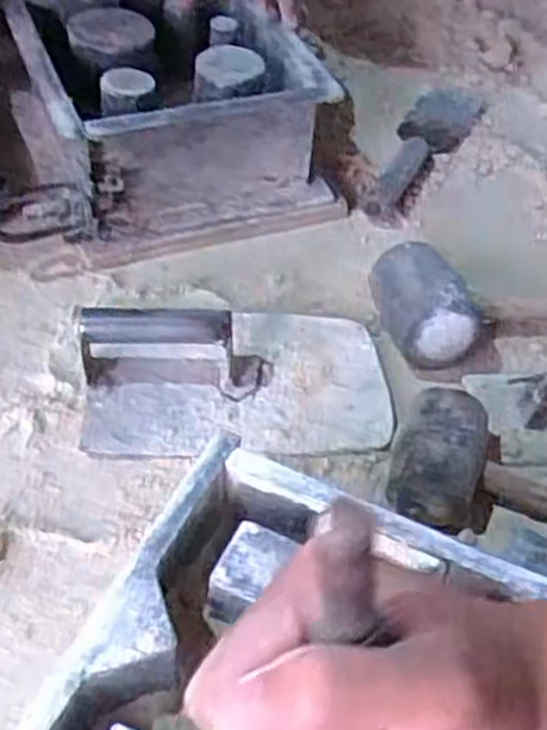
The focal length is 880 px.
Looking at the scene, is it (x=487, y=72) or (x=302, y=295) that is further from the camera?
(x=487, y=72)

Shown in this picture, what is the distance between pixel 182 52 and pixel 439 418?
1.477 ft

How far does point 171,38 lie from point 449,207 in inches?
12.06

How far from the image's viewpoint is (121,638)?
1.323 feet

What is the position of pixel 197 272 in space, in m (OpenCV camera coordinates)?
(-0.063, -0.078, 0.740)

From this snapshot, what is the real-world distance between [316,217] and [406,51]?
1.133 feet

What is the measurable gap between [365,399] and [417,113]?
1.342ft

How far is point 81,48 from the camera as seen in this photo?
0.762m

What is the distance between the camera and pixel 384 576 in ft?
0.807

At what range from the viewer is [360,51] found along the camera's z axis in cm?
104.1

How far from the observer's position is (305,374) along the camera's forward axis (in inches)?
26.80

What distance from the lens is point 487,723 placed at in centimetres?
21.7

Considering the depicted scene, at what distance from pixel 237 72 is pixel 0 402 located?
1.091 feet

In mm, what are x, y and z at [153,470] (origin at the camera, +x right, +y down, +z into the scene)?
(-84, 74, 618)

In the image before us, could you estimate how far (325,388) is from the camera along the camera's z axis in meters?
0.674

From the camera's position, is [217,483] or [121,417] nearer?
[217,483]

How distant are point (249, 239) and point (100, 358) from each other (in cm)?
18.8

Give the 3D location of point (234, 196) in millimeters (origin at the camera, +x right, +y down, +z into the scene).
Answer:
(-34, -149, 778)

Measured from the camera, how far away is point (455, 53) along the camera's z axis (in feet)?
3.348

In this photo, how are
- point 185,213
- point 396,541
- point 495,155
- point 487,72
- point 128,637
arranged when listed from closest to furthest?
point 128,637
point 396,541
point 185,213
point 495,155
point 487,72

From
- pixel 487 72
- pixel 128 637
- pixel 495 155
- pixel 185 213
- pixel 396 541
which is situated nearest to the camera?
pixel 128 637

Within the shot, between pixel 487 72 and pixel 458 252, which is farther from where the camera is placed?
pixel 487 72

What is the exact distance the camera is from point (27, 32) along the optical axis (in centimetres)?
73.8
